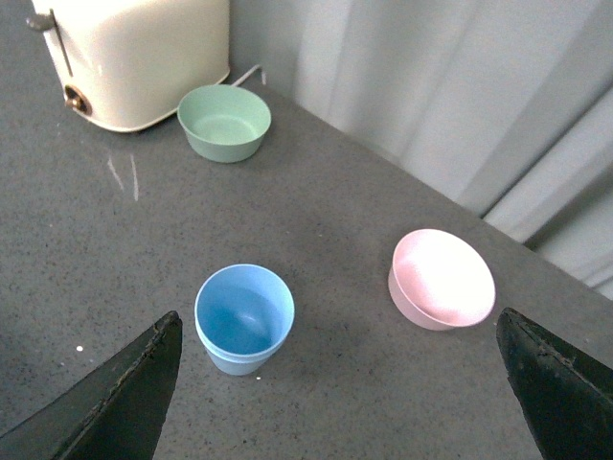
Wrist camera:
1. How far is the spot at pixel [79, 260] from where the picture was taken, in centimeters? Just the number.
39.5
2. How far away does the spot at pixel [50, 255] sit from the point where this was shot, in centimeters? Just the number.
39.1
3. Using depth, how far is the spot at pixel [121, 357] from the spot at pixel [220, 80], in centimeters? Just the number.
59.0
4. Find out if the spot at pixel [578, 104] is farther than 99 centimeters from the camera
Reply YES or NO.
NO
